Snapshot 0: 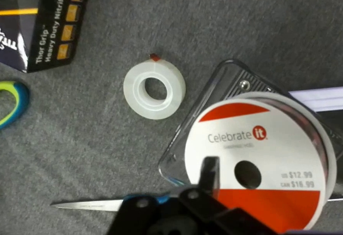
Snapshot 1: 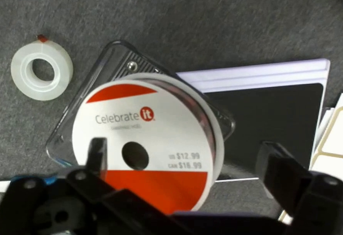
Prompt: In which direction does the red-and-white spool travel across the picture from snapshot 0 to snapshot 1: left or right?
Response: left

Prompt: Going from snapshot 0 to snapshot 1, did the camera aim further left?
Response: no

